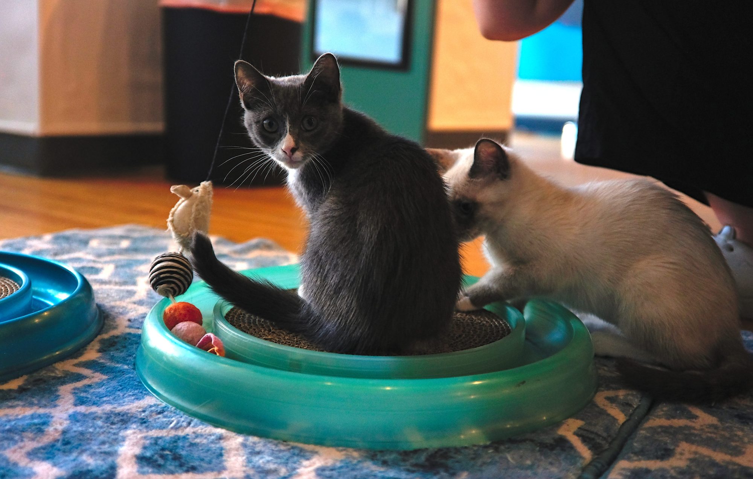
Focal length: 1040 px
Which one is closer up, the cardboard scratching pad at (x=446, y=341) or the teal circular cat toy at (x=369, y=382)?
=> teal circular cat toy
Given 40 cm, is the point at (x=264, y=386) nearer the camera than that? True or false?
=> false
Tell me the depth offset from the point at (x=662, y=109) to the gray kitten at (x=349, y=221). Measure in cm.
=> -28.5
